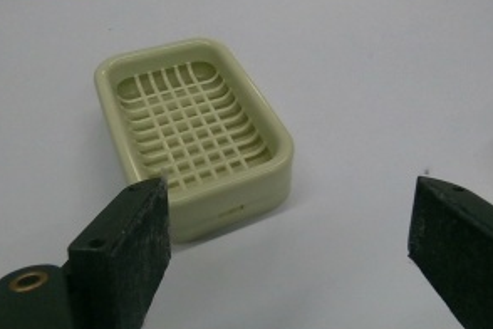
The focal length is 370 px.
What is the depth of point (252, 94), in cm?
20.9
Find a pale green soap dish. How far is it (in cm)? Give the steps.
Location: (200, 135)
Opposite edges: (122, 160), (267, 104)
Size in the image = √((267 - 122)² + (160 - 104)²) = 155 px
Real size ≈ 8.3 cm
Distance from the camera = focal length × real size / size in the image = 370 × 8.3 / 155 = 19.8 cm
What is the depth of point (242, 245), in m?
0.186
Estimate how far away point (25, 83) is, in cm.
25.5
